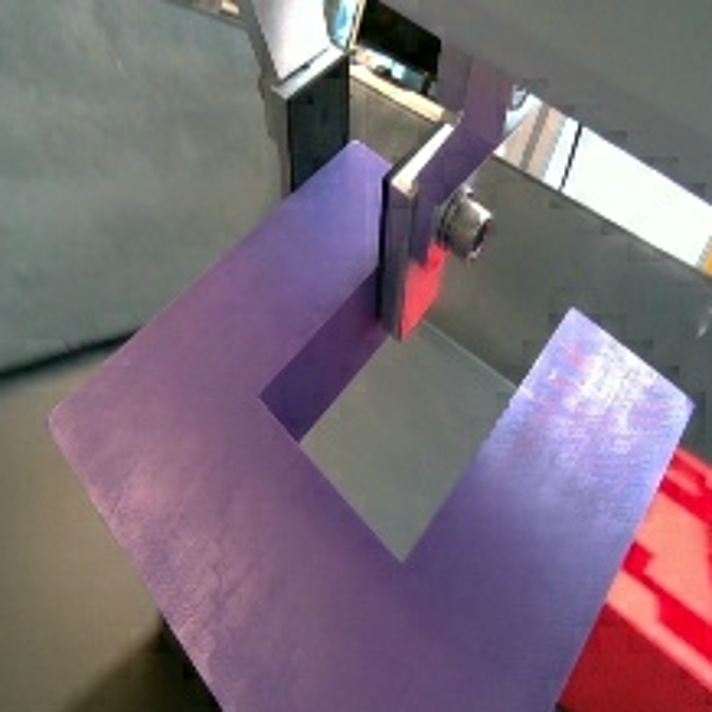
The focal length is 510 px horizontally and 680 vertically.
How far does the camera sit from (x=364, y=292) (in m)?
0.188

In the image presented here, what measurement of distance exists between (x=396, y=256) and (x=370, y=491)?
16.8 cm

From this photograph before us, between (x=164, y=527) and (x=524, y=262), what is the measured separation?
1.505ft

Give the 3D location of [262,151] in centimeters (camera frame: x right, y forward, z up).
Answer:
(-9.1, 49.3, 14.9)

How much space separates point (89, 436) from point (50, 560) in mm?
79

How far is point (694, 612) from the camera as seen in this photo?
277 mm

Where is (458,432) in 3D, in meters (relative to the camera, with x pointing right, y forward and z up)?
(0.083, 0.418, -0.047)

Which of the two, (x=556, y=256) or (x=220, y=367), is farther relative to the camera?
(x=556, y=256)

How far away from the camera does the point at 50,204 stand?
11.75 inches

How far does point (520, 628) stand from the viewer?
13.3 cm

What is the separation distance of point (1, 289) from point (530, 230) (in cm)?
45.5

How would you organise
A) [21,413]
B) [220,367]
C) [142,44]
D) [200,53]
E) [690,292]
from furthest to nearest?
1. [690,292]
2. [200,53]
3. [142,44]
4. [21,413]
5. [220,367]

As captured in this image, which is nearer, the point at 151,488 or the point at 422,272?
the point at 151,488

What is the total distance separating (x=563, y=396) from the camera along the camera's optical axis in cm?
16.6

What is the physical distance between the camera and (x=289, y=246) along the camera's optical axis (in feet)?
0.628

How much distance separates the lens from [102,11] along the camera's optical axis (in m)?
0.363

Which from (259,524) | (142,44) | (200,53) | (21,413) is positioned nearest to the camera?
(259,524)

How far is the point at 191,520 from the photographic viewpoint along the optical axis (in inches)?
5.65

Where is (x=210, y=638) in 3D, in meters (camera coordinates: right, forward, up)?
(-0.038, 0.130, -0.055)

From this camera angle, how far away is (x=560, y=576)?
0.457ft

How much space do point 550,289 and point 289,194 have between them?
381 mm

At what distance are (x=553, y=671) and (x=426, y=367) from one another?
14.18 inches
